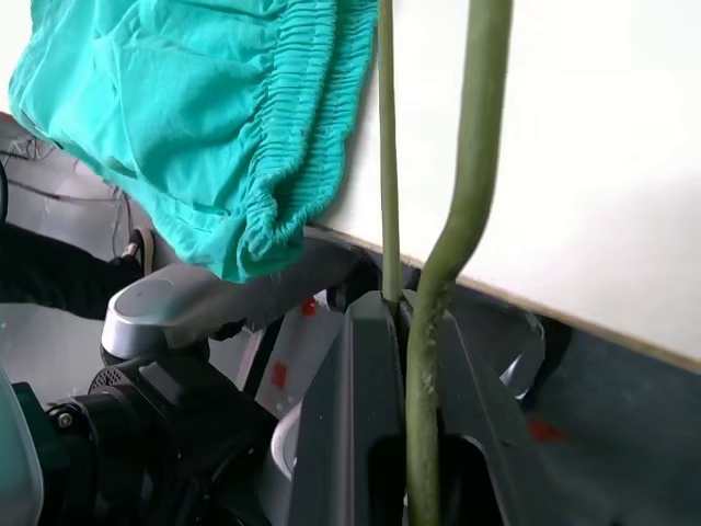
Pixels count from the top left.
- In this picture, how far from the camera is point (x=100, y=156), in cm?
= 24.2
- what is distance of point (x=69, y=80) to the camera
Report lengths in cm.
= 27.7
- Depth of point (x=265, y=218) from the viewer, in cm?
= 17.3
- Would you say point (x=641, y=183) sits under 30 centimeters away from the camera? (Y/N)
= Y
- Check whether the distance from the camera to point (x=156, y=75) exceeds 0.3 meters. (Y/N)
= N
